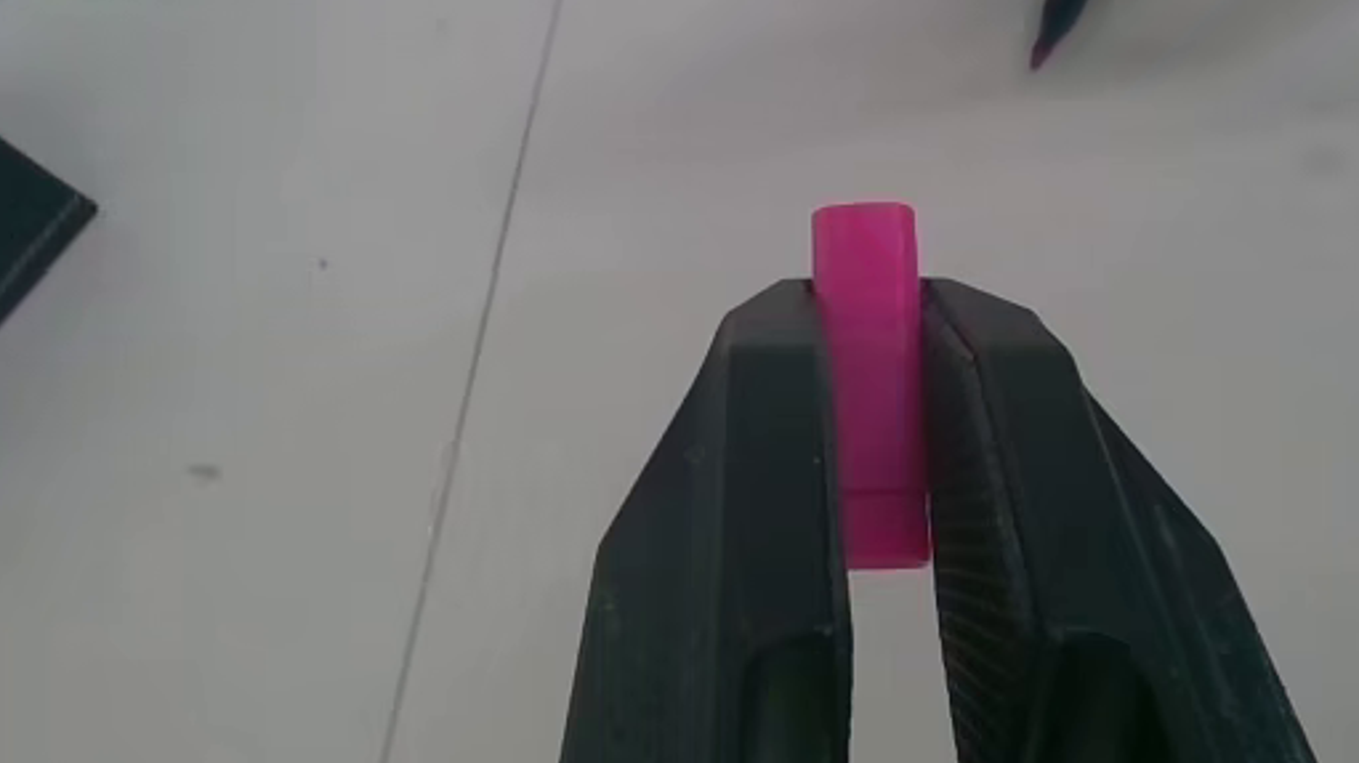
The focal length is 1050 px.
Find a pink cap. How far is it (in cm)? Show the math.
Pixel: (865, 240)
Endpoints: (864, 206), (878, 567)
Apparent span = √((878 - 864)² + (567 - 206)²) = 361 px
Actual span ≈ 3.1 cm
Depth = focal length · actual span / apparent span = 1050 · 3.1 / 361 = 9.0 cm
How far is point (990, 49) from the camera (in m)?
0.274
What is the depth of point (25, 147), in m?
0.454
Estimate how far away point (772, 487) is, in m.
0.067
